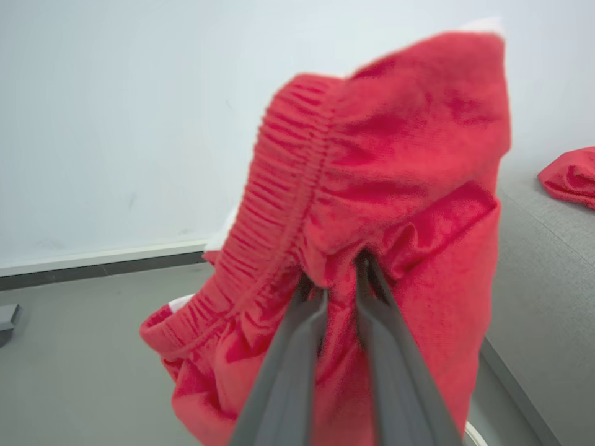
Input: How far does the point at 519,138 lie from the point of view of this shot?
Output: The depth is 74.4 centimeters.
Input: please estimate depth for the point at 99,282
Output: It's 72.0 centimeters away.
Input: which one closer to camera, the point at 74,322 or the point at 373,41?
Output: The point at 373,41 is the nearer one.
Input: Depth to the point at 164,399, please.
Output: That's 52.8 centimeters.
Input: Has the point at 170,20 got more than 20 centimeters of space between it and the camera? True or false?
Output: True
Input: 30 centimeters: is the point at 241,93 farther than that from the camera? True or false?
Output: True
